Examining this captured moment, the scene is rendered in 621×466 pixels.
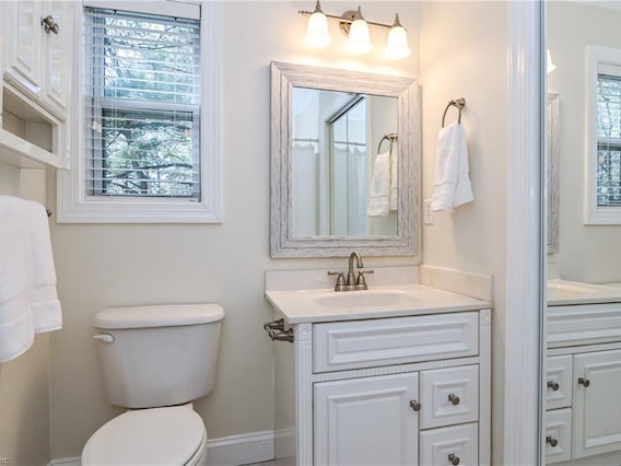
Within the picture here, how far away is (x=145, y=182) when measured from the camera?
171cm

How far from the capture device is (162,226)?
169 centimetres

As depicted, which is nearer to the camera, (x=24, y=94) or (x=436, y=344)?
(x=24, y=94)

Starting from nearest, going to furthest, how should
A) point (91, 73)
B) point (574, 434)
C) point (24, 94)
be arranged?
point (24, 94), point (574, 434), point (91, 73)

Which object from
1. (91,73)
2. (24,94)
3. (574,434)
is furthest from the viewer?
(91,73)

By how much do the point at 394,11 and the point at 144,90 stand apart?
1304 millimetres

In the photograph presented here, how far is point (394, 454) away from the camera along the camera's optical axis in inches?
52.8

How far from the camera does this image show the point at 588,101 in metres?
1.24

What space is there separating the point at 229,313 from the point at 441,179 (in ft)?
3.68

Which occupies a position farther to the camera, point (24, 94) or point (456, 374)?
point (456, 374)

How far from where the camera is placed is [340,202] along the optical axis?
1.86m

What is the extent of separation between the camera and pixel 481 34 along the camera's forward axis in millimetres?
1515

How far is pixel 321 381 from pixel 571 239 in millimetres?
1003

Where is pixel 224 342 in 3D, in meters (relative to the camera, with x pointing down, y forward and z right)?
(0.51, 1.76, -0.39)

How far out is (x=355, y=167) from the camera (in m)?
1.88

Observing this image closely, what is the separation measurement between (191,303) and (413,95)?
4.90ft

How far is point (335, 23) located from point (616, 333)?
1.75 meters

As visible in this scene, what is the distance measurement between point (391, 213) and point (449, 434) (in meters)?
1.01

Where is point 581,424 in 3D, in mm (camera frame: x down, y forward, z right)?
(686, 1329, 968)

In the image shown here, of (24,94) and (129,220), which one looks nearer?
(24,94)

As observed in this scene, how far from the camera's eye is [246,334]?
178 cm

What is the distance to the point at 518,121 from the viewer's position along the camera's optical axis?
1359 mm

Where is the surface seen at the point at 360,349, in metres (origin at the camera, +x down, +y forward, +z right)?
(0.41, 1.32, 0.17)
